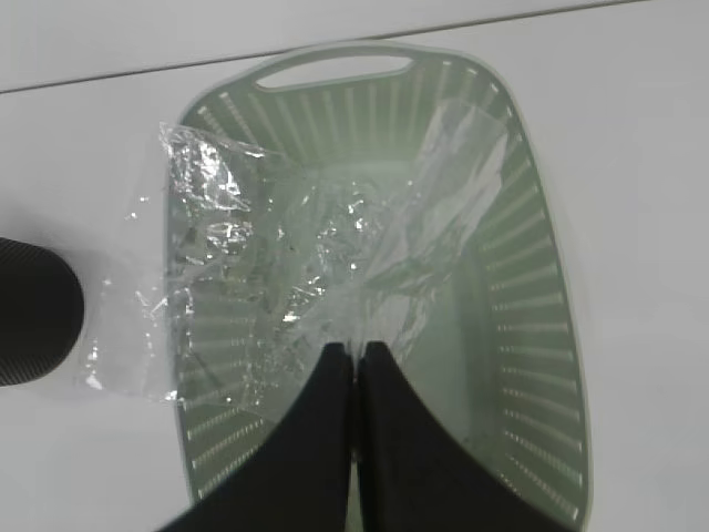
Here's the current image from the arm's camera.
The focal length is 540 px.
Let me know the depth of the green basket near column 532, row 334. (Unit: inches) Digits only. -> 9.4
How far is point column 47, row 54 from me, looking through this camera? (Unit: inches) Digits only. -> 13.1
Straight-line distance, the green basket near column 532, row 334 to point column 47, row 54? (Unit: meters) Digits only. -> 0.320
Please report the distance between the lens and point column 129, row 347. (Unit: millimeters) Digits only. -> 308
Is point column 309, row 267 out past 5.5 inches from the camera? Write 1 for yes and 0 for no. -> 1
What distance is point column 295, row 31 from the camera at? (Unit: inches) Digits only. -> 12.8
